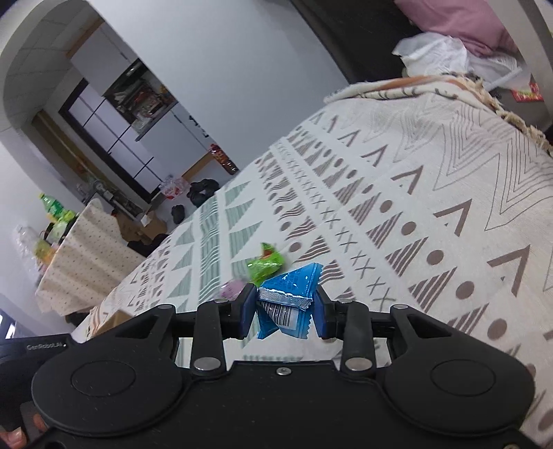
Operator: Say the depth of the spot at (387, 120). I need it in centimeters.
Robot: 34.7 cm, roughly.
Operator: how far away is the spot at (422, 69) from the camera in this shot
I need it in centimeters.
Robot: Roughly 38.3 cm.
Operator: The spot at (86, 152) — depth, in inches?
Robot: Close to 100.6 in.
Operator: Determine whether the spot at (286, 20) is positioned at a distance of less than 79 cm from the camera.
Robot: no
